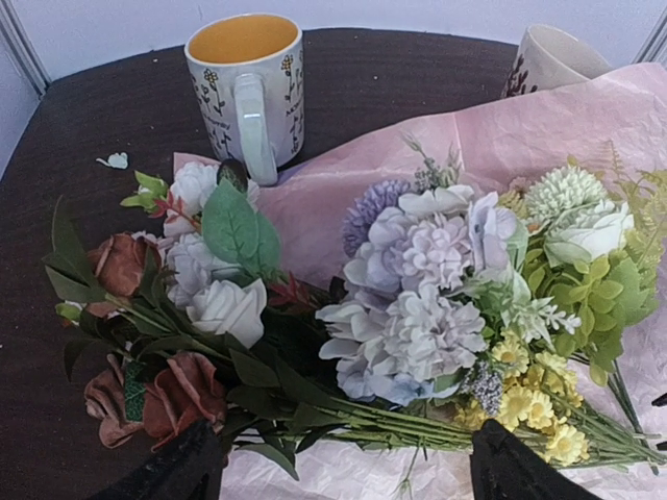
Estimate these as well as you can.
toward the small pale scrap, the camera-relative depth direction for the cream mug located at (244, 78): farther
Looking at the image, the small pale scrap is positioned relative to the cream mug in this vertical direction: down.
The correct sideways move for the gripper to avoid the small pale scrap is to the right.
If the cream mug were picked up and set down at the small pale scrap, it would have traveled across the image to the left.
